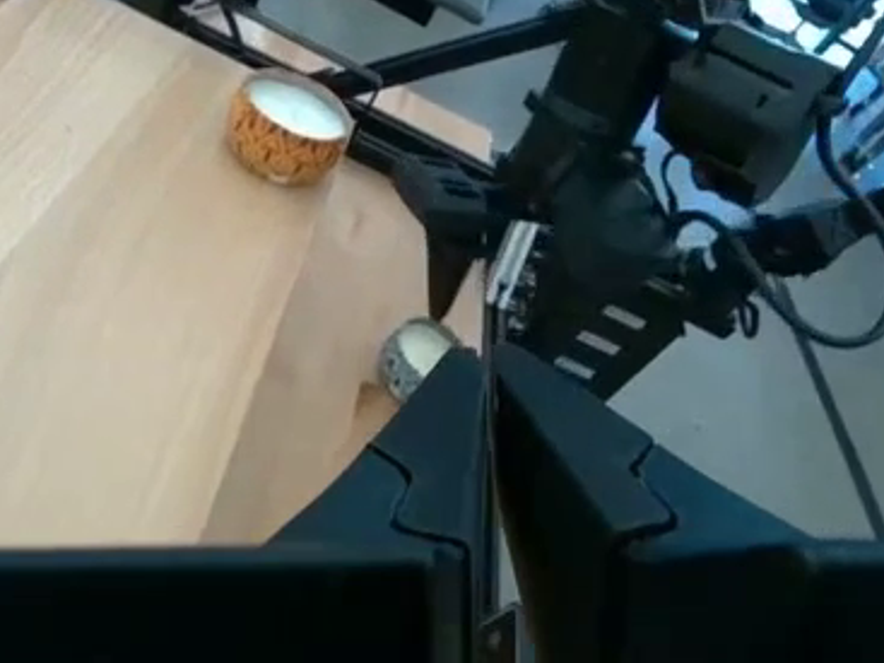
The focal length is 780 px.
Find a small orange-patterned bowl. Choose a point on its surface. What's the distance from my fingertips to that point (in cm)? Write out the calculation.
Where the fingertips would meet: pixel (478, 373), depth: about 11.0 cm
Small orange-patterned bowl: pixel (290, 119), depth: about 39.3 cm
Forward = object depth - fingertip depth = 39.3 - 11.0 = 28.3 cm
Right of the fingertips: about -6.8 cm
Down from the fingertips: about -7.8 cm
Total distance = sqrt(forward^2 + right^2 + down^2) = sqrt(28.3^2 + (-6.8)^2 + (-7.8)^2) = 30.1 cm
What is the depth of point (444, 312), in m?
0.47
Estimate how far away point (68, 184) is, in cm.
34.0
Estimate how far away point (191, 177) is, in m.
0.38
